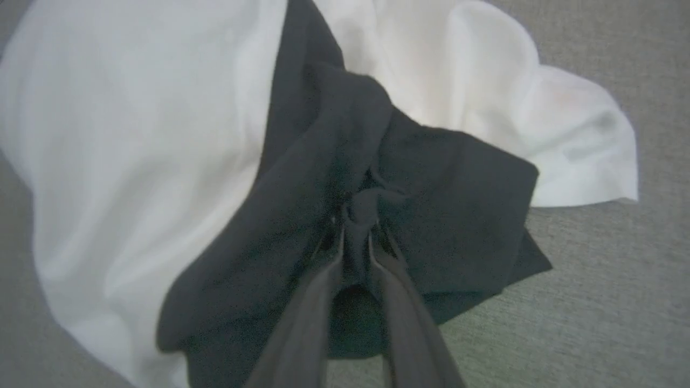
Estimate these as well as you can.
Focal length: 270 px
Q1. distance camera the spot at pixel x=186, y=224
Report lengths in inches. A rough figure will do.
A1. Roughly 5 in.

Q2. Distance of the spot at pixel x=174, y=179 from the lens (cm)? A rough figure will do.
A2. About 14 cm.

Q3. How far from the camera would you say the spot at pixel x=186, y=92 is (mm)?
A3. About 155 mm from the camera.

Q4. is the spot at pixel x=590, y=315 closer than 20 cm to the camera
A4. Yes

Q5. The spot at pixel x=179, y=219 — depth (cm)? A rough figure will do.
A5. 14 cm or so.

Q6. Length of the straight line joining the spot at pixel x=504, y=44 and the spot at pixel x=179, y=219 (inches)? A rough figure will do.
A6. Around 7 in, point to point.

